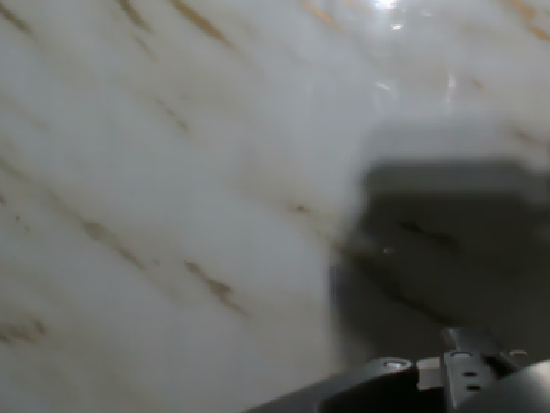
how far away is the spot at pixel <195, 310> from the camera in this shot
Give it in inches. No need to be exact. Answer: 18 inches
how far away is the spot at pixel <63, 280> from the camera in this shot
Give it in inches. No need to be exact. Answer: 18 inches
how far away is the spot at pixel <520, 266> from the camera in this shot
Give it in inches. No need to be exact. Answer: 16 inches
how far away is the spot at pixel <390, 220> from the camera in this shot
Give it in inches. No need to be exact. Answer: 17 inches
